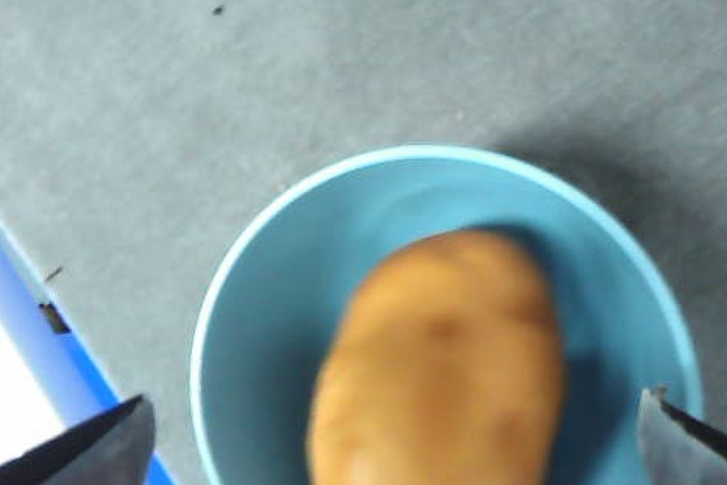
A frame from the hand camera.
Question: Measure the gap from the fingertips to the light-blue bowl @ (264,371).
Options: 7 centimeters | 12 centimeters
Answer: 7 centimeters

Question: From the tips of the fingers, how far is it to the orange-brown potato @ (437,407)? No need to be exact.
Answer: 2 centimeters.

